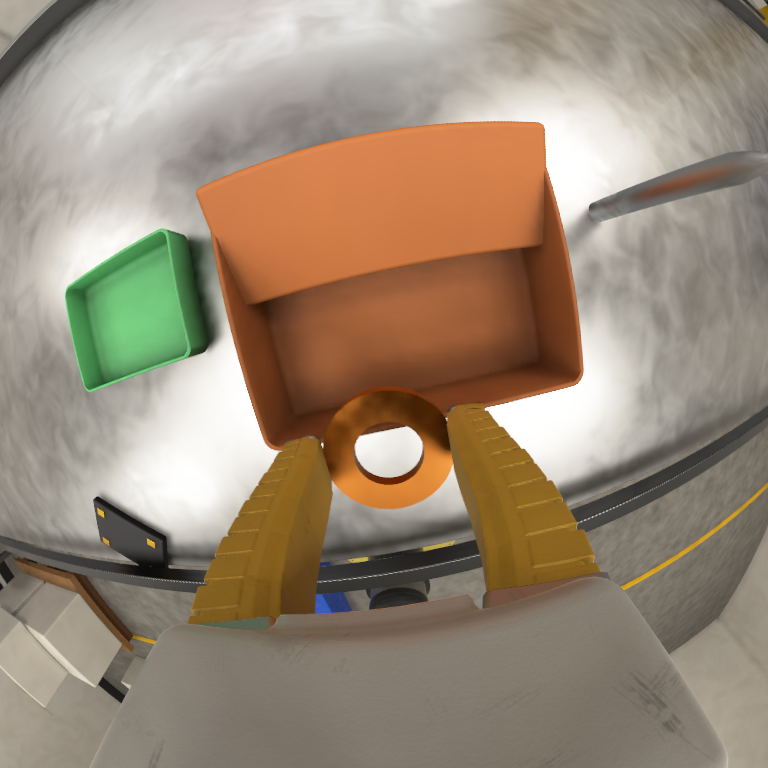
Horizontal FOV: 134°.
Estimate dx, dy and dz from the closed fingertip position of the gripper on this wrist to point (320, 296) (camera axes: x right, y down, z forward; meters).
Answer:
(-0.051, -0.101, 0.080)

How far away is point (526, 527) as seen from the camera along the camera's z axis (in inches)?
2.62

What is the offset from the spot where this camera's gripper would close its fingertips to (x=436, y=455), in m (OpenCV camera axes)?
(0.025, 0.004, -0.001)

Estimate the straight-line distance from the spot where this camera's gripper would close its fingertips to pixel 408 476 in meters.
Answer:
0.021

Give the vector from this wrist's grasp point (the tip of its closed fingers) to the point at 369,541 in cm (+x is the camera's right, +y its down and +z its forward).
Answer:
(-1.6, 12.5, 13.9)

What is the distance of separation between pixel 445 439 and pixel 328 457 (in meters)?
0.060

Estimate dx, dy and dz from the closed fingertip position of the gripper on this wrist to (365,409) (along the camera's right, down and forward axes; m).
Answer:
(-0.011, -0.021, -0.007)

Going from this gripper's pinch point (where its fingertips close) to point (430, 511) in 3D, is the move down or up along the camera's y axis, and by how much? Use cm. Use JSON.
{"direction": "down", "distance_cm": 8.9}

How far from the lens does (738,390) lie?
0.275 m

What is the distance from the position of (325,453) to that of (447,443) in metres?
0.062

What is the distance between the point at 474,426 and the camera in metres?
0.130

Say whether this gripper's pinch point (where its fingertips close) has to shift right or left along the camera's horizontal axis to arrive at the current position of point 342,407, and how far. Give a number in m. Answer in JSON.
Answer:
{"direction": "left", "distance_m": 0.022}

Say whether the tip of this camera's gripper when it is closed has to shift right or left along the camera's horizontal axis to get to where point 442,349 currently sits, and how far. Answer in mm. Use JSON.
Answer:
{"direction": "right", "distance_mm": 45}

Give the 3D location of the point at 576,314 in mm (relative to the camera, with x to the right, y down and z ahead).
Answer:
(125, -45, 185)

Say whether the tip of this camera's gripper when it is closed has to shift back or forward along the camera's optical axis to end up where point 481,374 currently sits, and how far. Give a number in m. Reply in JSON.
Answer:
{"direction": "forward", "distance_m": 0.094}

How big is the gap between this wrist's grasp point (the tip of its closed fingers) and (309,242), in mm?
131

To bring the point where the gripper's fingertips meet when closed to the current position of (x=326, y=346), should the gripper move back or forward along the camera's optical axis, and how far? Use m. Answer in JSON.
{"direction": "forward", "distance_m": 0.090}

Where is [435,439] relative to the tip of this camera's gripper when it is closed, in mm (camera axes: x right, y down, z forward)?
(24, -5, -3)

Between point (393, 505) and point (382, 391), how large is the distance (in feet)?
0.213

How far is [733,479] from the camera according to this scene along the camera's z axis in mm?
1340
